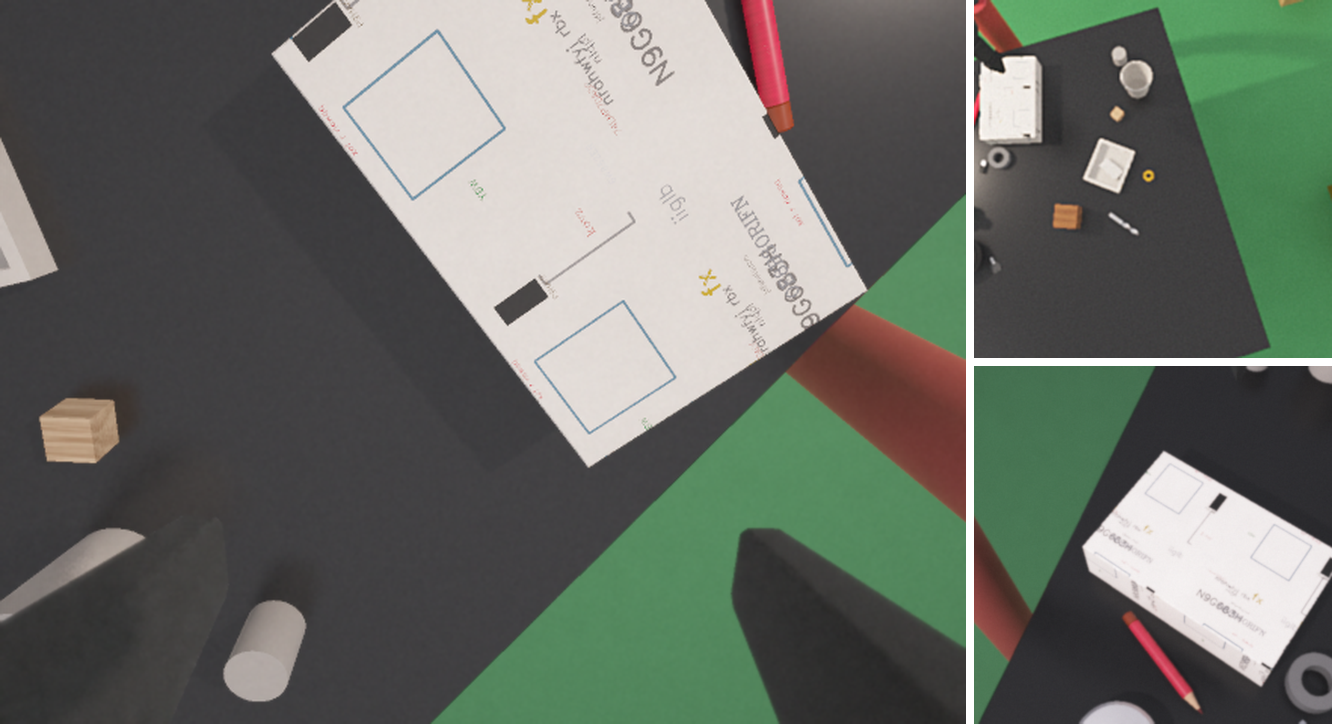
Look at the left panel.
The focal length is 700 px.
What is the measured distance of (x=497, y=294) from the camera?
1.017 ft

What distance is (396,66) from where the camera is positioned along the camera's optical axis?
279 millimetres

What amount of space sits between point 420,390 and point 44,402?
213 millimetres

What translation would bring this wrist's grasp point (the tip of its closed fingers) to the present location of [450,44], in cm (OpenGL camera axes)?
(-1.2, 15.0, -18.9)

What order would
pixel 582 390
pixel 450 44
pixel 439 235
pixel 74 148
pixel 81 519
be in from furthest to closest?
pixel 81 519, pixel 74 148, pixel 582 390, pixel 439 235, pixel 450 44

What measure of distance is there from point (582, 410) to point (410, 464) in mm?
126

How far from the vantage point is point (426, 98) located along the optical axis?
28.3 cm

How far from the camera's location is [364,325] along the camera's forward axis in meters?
0.381

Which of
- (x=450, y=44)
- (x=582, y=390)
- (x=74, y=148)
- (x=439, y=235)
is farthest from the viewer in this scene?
(x=74, y=148)

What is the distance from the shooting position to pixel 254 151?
1.149 ft

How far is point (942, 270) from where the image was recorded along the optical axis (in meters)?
1.156

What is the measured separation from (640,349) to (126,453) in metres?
0.298

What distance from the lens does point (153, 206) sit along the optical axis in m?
0.359

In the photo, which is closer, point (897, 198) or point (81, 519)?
point (897, 198)

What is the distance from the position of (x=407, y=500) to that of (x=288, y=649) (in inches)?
4.43

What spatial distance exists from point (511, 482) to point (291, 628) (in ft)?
0.537

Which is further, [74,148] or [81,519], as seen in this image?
[81,519]

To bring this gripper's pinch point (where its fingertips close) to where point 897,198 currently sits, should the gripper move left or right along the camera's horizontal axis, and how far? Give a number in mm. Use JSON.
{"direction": "right", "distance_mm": 214}

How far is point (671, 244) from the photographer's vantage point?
0.303 m

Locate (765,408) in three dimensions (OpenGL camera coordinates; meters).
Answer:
(0.501, -0.081, -1.236)

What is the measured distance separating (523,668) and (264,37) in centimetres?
135.6

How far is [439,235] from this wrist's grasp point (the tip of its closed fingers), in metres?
0.229

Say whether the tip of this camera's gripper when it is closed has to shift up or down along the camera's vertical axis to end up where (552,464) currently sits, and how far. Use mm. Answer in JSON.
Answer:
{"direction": "down", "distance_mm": 36}

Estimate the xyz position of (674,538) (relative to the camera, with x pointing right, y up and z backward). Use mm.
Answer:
(362, -336, -1325)

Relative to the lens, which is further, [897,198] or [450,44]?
[897,198]

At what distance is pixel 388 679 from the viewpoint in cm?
46.3

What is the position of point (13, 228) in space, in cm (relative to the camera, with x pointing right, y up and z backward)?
(-23.0, 6.6, -34.3)
